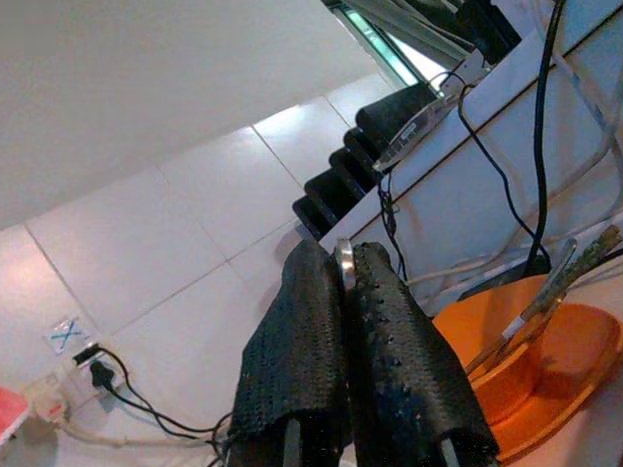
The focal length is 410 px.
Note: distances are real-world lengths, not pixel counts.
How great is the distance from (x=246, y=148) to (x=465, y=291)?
644 mm

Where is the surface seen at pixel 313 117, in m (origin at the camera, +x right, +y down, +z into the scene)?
(0.006, -0.332, 1.128)

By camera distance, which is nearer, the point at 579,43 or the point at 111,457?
the point at 579,43

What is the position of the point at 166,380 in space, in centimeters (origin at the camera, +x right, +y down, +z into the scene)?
(-27.3, 27.7, 74.8)

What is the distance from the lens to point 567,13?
0.344m

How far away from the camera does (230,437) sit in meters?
0.060

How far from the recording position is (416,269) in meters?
0.667

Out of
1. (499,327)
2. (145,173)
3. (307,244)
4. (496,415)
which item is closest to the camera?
(307,244)

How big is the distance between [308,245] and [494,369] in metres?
0.248

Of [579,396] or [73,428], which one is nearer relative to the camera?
[579,396]

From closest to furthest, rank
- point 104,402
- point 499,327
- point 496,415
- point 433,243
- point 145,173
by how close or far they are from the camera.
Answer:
point 496,415 → point 499,327 → point 433,243 → point 104,402 → point 145,173

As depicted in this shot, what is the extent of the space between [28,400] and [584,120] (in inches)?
32.14

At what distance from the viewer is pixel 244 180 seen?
3.160ft

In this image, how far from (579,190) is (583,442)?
10.55 inches

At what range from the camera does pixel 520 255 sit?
0.495 m

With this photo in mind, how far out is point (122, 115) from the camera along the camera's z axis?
35.55 inches

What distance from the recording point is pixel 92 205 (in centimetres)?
80.9

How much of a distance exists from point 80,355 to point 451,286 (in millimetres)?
614

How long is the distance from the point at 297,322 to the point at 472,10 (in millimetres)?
529

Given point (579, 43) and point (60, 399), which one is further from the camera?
point (60, 399)

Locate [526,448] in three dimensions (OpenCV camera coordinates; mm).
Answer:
(152, 152, 279)

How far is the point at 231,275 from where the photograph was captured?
872 mm

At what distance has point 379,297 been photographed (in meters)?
0.071
